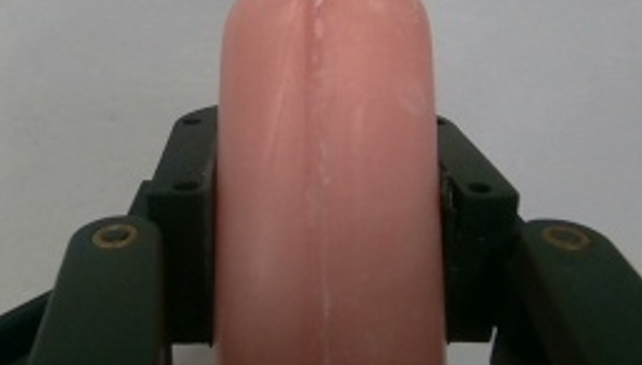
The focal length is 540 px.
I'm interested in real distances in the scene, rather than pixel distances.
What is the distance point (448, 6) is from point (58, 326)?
0.451 feet

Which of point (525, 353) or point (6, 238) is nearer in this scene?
point (525, 353)

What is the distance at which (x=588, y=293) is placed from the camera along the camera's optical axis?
0.221ft

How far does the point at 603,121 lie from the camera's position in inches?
6.33

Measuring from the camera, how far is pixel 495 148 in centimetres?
15.3

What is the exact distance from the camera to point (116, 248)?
0.232 feet

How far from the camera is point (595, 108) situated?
0.529 ft

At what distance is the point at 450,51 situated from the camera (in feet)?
0.513

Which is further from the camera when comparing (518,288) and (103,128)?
(103,128)

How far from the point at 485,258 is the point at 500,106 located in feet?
0.286

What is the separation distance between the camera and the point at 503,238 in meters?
0.079

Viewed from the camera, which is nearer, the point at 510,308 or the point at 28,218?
the point at 510,308

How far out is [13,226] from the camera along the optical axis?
0.420 ft

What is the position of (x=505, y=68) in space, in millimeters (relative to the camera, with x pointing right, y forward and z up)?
(52, 158, 33)

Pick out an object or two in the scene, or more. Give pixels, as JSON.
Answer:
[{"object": "pink sausage", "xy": [321, 203]}]

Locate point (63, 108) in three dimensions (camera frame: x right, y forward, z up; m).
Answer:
(-0.067, 0.135, 0.019)
